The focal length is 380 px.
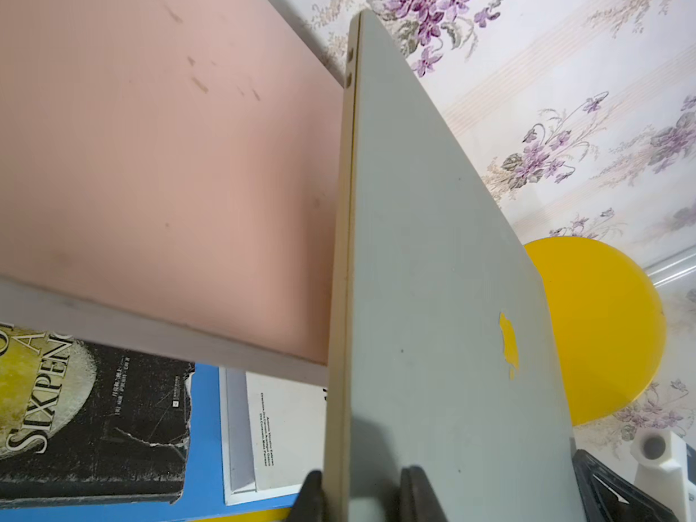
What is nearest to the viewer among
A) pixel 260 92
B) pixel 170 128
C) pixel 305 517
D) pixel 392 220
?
pixel 305 517

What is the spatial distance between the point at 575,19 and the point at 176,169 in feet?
1.192

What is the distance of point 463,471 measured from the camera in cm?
12.2

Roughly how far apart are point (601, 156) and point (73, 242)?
1.769ft

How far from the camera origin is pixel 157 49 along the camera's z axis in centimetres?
11.6

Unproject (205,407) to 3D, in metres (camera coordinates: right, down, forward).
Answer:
(-0.130, 0.127, 0.353)

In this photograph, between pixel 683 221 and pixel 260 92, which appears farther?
pixel 683 221

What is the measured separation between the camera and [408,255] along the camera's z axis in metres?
0.129

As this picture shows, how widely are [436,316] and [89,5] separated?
5.11 inches

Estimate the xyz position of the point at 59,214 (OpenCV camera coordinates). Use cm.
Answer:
(-5.0, -0.7, 6.9)

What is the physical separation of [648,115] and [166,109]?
1.671 ft

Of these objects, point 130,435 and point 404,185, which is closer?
point 404,185

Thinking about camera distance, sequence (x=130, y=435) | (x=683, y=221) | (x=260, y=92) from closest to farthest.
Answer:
(x=260, y=92)
(x=130, y=435)
(x=683, y=221)

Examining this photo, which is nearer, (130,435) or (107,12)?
(107,12)

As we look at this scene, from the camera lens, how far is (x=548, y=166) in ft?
1.476

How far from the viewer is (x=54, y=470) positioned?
25.0 centimetres

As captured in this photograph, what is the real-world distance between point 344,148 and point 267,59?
0.078 m

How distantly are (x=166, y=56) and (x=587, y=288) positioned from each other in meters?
0.442

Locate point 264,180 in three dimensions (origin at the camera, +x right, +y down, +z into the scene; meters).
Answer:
(-0.028, -0.025, 0.130)

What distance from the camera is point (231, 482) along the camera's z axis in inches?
13.60

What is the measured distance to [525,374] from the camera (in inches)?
8.33

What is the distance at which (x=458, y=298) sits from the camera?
0.514 ft

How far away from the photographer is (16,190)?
0.214 feet
